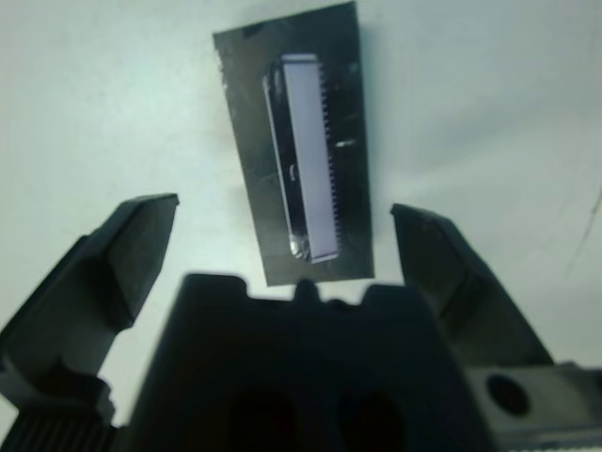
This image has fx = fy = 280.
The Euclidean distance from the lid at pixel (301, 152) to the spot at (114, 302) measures 8.6 cm.
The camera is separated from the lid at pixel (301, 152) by 11.7 cm.
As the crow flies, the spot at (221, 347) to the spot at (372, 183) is 12.1 cm.
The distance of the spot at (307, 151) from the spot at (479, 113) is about 8.3 cm.
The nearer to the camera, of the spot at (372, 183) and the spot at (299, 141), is the spot at (299, 141).
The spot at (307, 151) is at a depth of 11.7 cm.
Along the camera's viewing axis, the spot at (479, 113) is 12.7 cm out.
